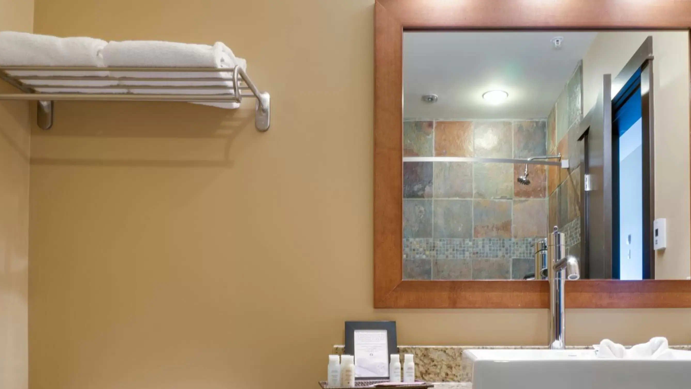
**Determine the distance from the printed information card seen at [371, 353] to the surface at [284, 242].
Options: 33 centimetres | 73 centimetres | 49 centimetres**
33 centimetres

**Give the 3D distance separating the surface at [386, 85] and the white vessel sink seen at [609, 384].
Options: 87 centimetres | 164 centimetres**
87 centimetres

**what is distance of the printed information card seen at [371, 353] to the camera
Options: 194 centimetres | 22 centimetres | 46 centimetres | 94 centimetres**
194 centimetres

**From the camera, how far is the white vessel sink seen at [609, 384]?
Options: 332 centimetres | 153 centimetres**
153 centimetres

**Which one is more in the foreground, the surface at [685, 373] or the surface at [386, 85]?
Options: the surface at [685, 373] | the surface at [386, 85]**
the surface at [685, 373]

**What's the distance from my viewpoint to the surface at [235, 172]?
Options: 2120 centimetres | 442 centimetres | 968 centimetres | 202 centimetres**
202 centimetres

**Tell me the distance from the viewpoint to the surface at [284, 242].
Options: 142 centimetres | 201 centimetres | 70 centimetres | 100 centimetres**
201 centimetres

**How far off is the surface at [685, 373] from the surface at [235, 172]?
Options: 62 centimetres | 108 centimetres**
108 centimetres

